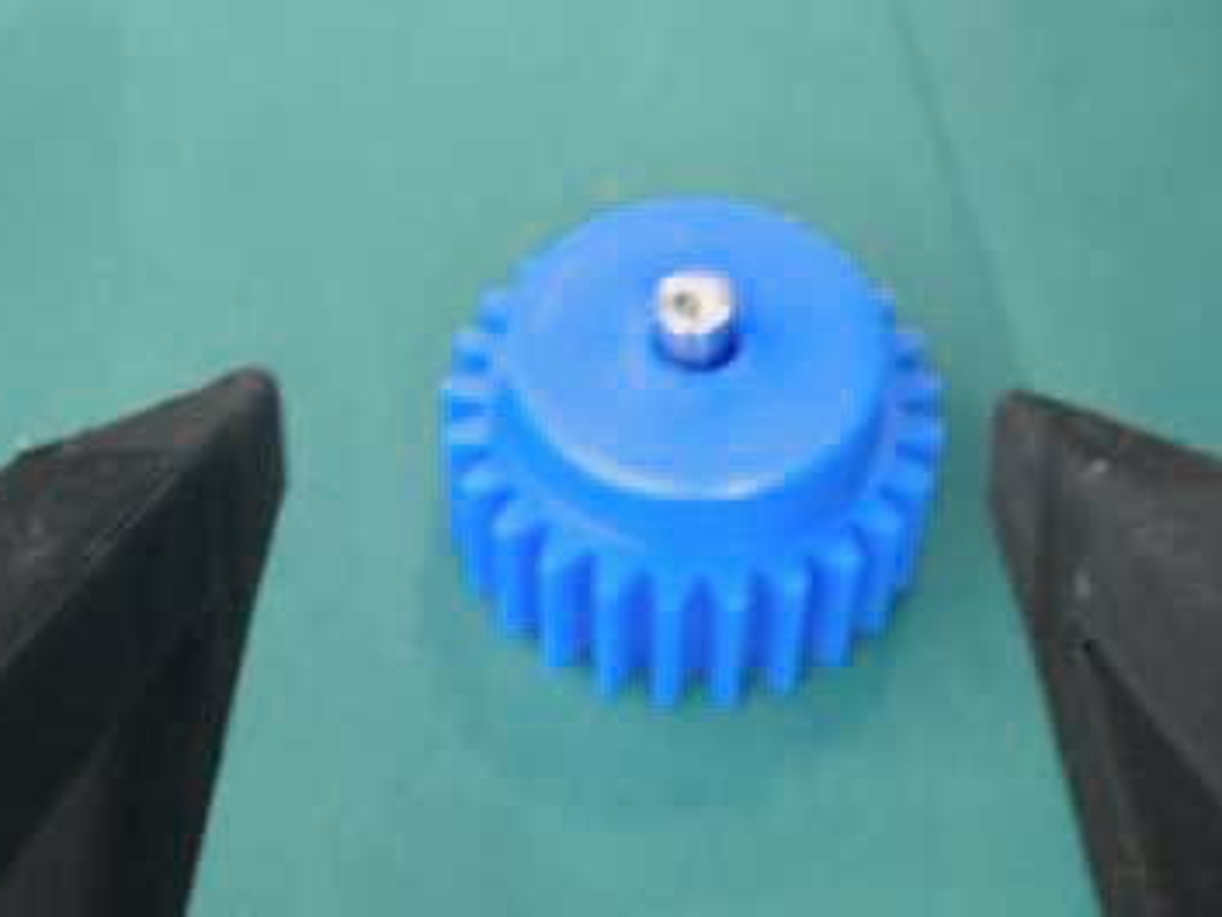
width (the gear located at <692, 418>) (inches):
3.0
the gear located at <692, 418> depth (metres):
0.338
